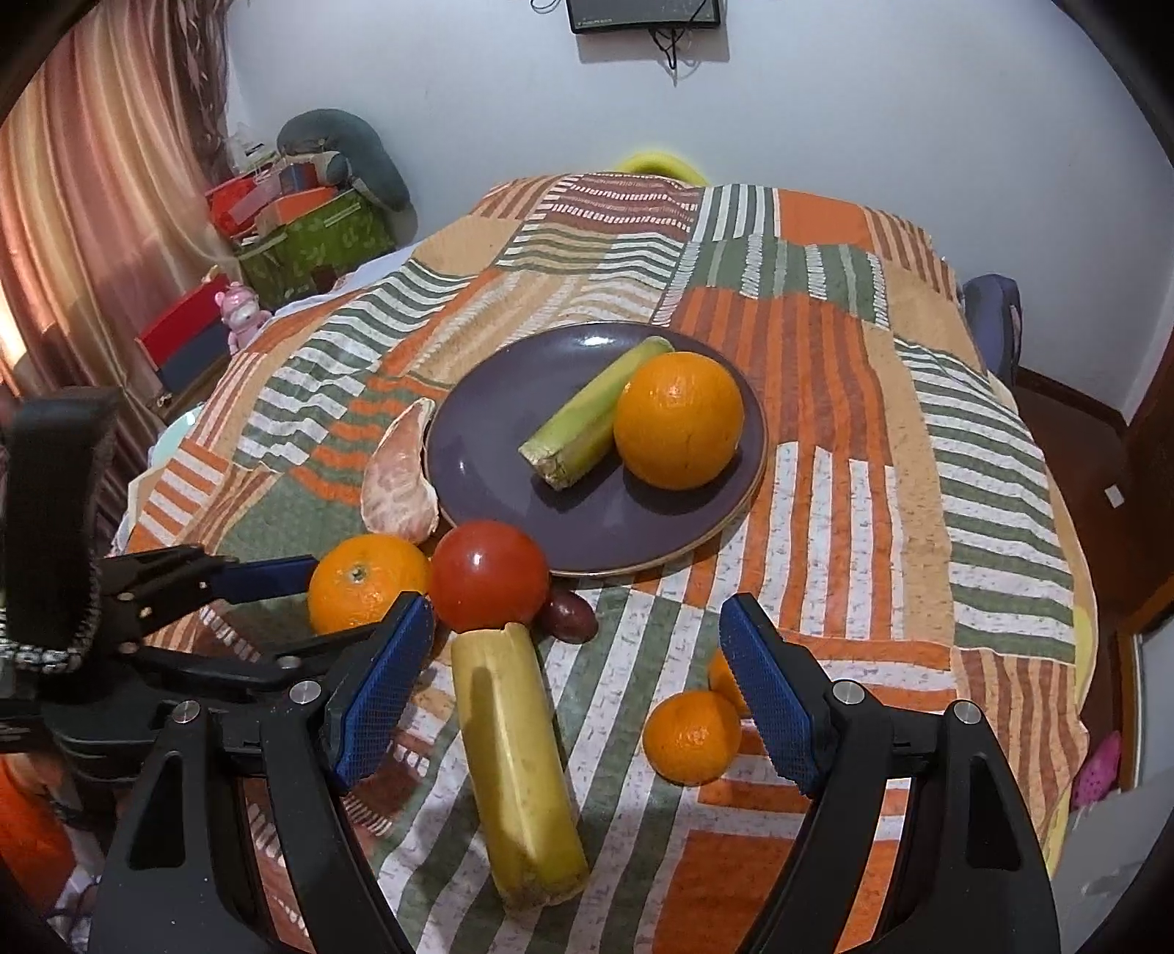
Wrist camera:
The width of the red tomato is 1.8 inches.
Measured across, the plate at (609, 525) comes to 7.4 inches.
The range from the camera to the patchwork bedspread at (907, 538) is 7.6 inches.
